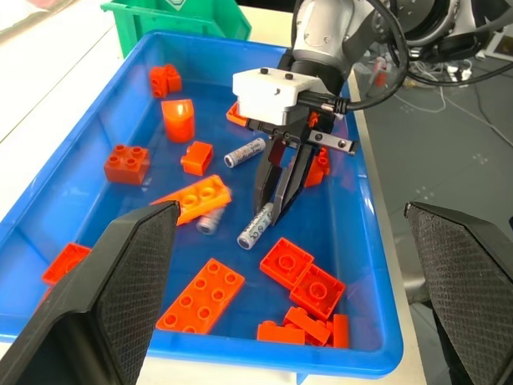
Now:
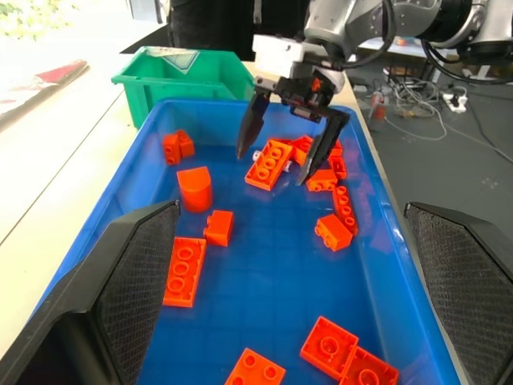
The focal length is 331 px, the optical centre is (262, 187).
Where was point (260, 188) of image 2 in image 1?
[241, 126]
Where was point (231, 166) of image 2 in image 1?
[216, 103]
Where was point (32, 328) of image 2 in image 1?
on the gripper
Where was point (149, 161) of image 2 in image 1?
[134, 89]
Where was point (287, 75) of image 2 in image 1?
moved
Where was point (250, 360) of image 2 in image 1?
[213, 267]
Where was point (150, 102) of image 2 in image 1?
[139, 32]
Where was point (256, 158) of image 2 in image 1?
hidden
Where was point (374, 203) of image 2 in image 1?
hidden
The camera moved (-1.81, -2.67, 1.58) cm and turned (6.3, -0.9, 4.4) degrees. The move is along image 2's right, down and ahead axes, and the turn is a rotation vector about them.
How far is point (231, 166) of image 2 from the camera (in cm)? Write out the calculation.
Match in image 1: (216, 103)
Lens distortion: small
Corrected for the turn = (216, 103) rotated by (-6.3, 0.9, -4.4) degrees = (217, 144)
Disparity in y = 144 - 166 = -22 px
Pixels from centre = 144 - 187 = -43 px
Depth = (focal length * move down - pixels from centre * move ahead) / disparity = (331 * (-2.67) - (-43) * 1.58) / (-22) = (-883.77 - (-67.94)) / (-22) = -815.83 / (-22) = 37.1 cm
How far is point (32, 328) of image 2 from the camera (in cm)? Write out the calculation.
Match in image 1: it moves with the camera, so can't triangulate
Depth ~ 5.4 cm
